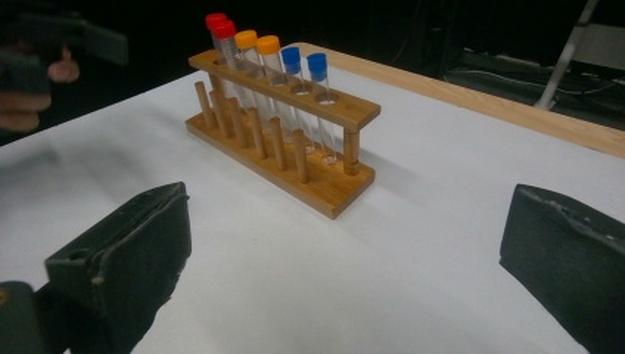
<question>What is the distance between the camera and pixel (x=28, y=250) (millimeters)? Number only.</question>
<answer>281</answer>
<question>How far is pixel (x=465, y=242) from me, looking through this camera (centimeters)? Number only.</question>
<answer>26.3</answer>
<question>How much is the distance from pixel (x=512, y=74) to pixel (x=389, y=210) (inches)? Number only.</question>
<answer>77.0</answer>
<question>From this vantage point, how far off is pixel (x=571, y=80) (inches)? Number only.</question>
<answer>65.7</answer>
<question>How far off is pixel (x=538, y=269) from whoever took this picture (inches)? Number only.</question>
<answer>2.8</answer>
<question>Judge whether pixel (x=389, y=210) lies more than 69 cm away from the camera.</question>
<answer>no</answer>
